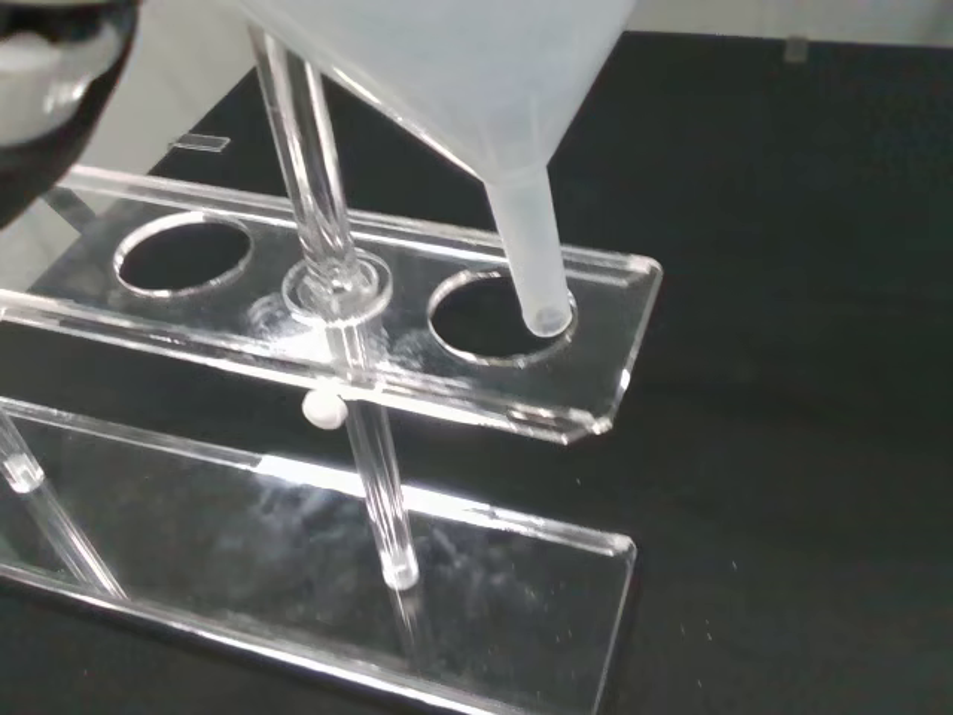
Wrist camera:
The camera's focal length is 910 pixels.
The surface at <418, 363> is 178 millimetres above the work surface.
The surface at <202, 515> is 0 millimetres above the work surface.
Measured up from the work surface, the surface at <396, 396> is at 175 millimetres.
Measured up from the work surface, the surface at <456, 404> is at 176 millimetres.
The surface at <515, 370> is 179 millimetres above the work surface.
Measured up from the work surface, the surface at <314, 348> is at 179 millimetres.
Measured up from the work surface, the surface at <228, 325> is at 181 millimetres.
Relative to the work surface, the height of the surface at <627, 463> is 0 millimetres.
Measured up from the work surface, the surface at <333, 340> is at 179 millimetres.
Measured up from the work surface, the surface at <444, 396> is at 177 millimetres.
